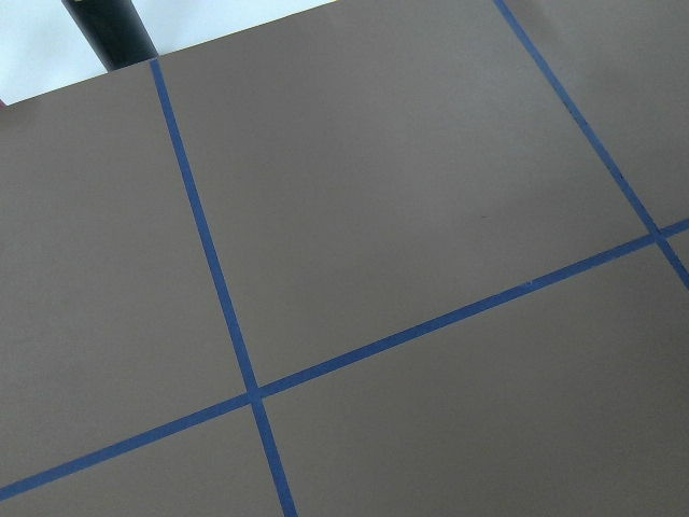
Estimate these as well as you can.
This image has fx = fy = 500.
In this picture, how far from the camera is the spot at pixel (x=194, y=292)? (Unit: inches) 18.4 in
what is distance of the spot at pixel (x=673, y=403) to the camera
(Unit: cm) 41.5 cm
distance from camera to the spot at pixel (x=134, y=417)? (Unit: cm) 42.8 cm
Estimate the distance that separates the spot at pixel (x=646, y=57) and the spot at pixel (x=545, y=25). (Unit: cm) 11.5 cm
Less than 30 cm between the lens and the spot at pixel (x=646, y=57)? No
